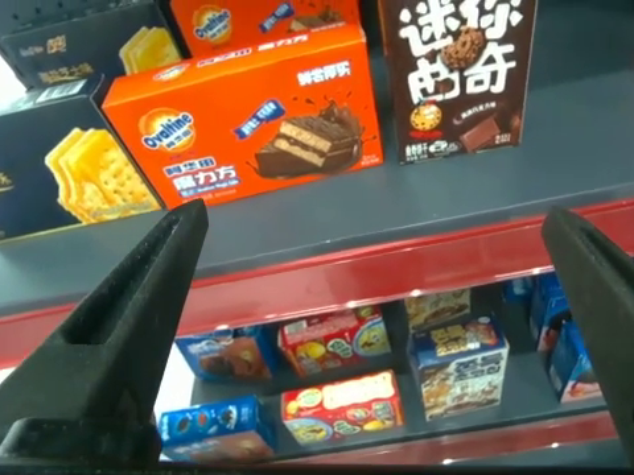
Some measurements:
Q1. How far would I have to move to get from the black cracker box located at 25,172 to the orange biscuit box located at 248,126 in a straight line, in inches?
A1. 7.0 in

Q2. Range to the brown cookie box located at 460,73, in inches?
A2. 10.9 in

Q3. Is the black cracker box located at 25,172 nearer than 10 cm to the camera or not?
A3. no

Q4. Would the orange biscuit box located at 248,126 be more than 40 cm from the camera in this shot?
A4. no

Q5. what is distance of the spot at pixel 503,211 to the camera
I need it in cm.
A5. 27.5 cm

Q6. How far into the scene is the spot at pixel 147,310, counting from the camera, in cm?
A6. 9.1 cm

